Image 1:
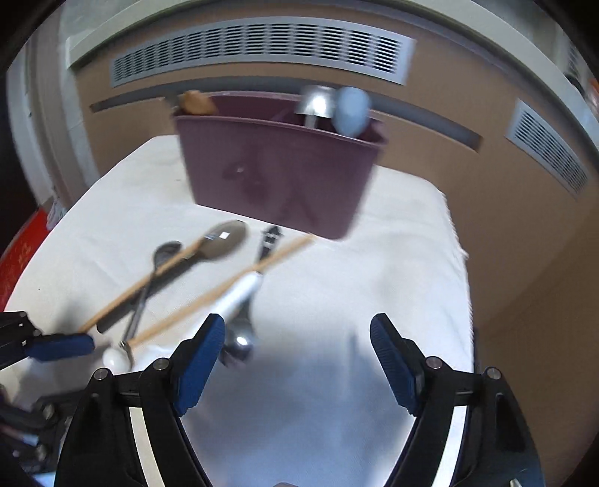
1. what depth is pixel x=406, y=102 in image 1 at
I'd estimate 25.0 cm.
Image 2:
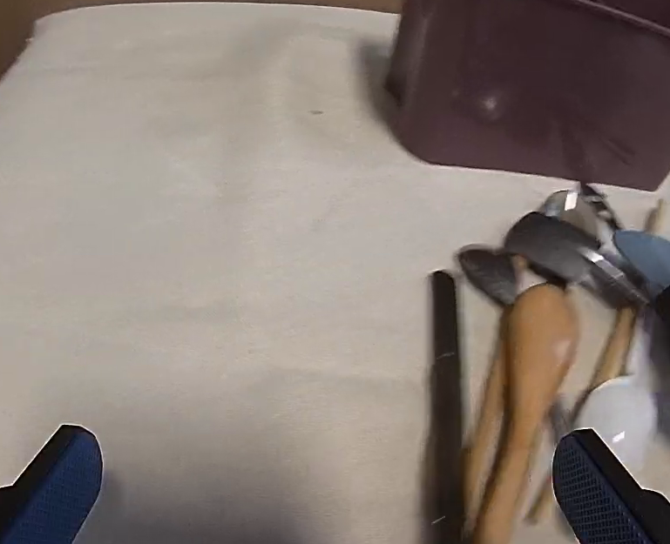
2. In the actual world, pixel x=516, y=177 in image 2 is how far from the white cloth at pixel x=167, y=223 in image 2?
Approximately 17.7 cm.
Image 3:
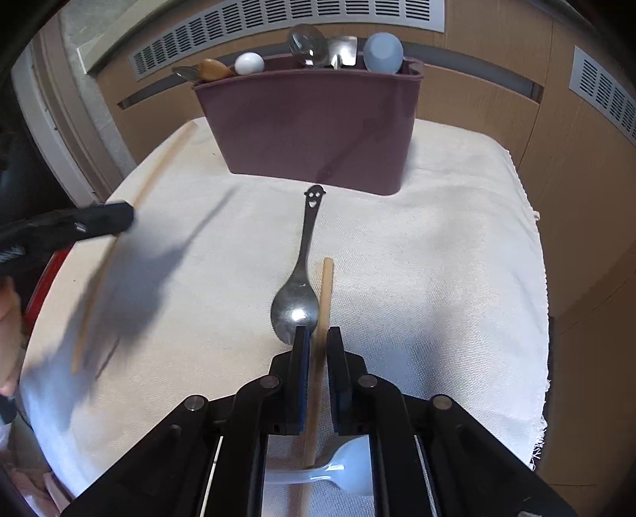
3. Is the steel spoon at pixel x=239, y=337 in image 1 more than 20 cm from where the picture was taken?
No
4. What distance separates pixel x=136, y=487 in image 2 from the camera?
That's 14.8 cm.
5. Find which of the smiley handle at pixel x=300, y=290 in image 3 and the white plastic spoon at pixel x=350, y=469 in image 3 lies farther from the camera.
The smiley handle, by depth.
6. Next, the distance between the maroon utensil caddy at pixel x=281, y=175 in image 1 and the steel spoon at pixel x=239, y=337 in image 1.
12.7 cm
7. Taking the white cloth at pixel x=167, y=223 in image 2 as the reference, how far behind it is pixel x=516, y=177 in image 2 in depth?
5.4 cm.
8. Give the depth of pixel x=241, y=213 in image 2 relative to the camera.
Its depth is about 22.5 cm.
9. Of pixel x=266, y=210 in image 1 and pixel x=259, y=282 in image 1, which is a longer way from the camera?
I'd go with pixel x=266, y=210 in image 1.
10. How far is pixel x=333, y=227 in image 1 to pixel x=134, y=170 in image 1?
It comes to 31.9 cm.
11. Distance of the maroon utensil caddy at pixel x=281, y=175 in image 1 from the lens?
Roughly 17.9 cm from the viewpoint.
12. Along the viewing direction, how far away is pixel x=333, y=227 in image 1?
It's about 20.8 cm away.
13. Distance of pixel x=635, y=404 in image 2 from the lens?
Close to 17.6 cm.
